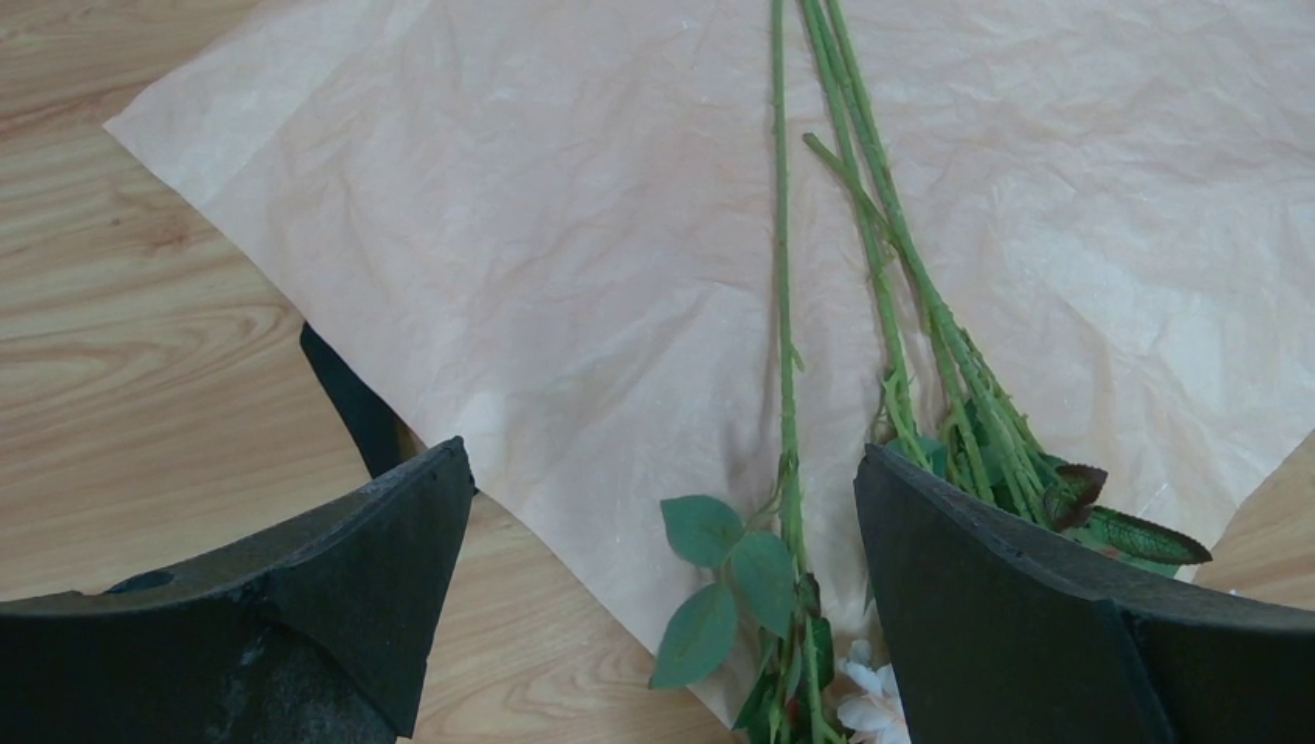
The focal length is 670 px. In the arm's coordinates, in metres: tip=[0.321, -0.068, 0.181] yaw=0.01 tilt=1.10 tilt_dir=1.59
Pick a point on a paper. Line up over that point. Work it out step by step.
Paper: pixel (476, 166)
Spot straight below the gripper: (664, 488)
Offset right in the image ≈ -0.094 m
Offset up in the image ≈ 0.153 m
Image right, in the arm's axes = (cos(yaw), sin(yaw)) = (cos(0.01), sin(0.01)) = (1.000, 0.010)
Image up, in the arm's axes = (-sin(yaw), cos(yaw)) = (-0.010, 1.000)
Move = offset right * image right + offset up * image up = -0.094 * (1.000, 0.010) + 0.153 * (-0.010, 1.000) = (-0.096, 0.152) m
Target = tip + move = (0.321, -0.068) + (-0.096, 0.152) = (0.225, 0.084) m
Length of the move = sqrt((-0.096)^2 + 0.152^2) = 0.180 m
Lined up already (within 0.02 m)? 0.180 >= 0.02, so no
